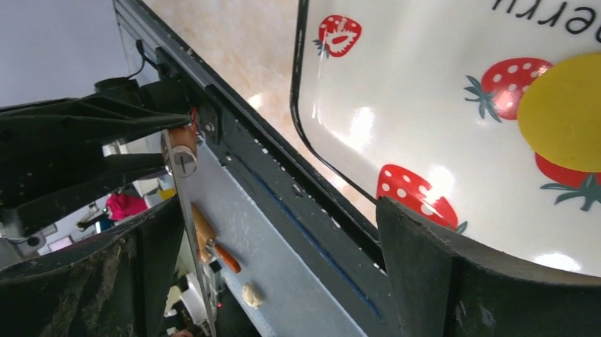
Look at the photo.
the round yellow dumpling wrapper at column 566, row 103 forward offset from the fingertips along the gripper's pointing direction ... 3.5 cm
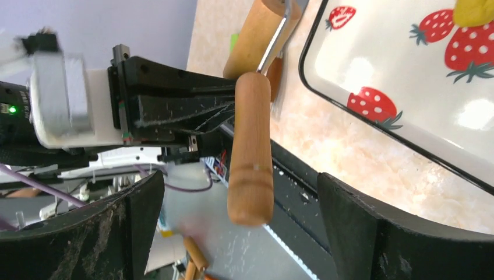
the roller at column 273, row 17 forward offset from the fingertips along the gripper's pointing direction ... 11.8 cm
